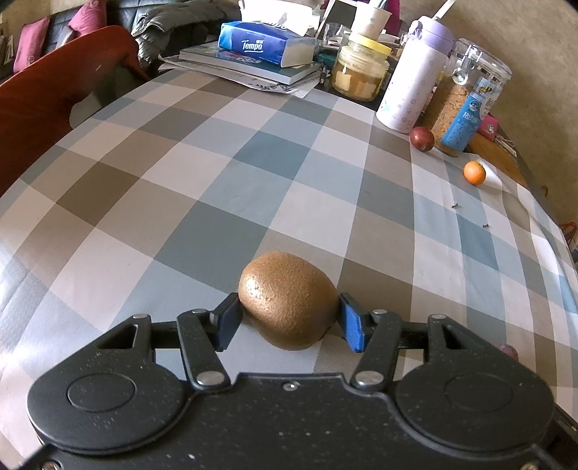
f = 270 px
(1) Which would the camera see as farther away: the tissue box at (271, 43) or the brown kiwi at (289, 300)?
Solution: For the tissue box at (271, 43) versus the brown kiwi at (289, 300), the deeper object is the tissue box.
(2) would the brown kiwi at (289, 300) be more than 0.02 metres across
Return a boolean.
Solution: True
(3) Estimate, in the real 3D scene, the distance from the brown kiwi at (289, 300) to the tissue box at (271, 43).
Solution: Straight-line distance, the brown kiwi at (289, 300) to the tissue box at (271, 43): 44.1 centimetres.
